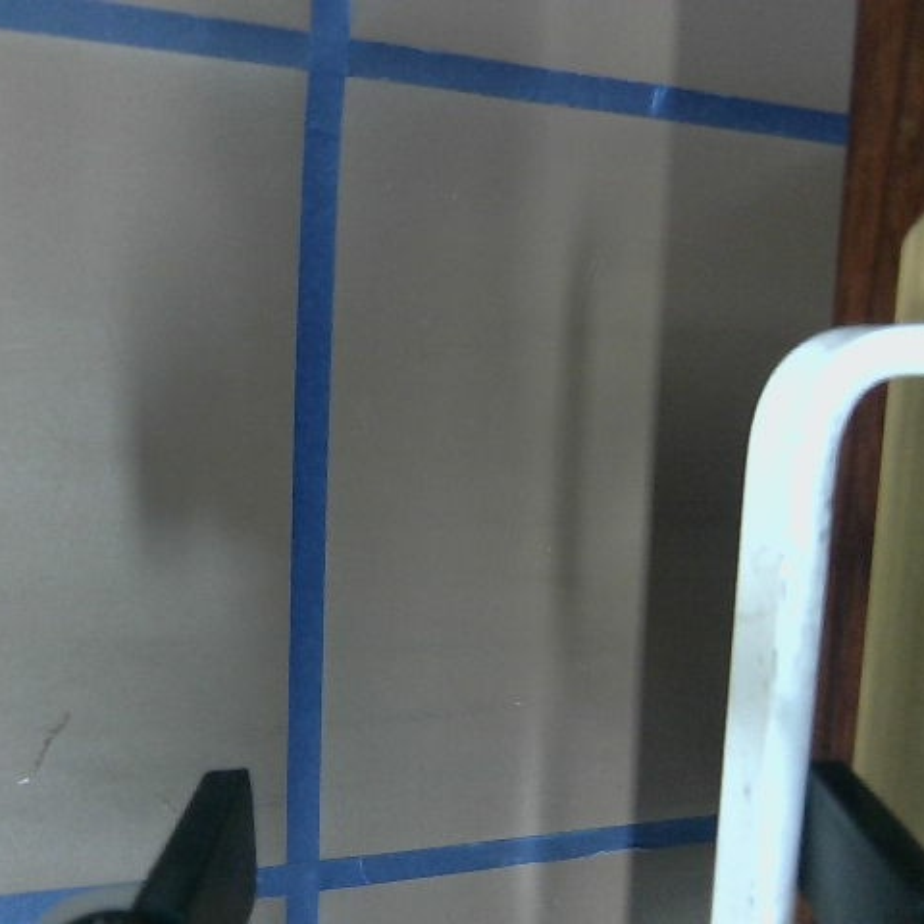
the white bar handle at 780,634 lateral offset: 0.04 m right
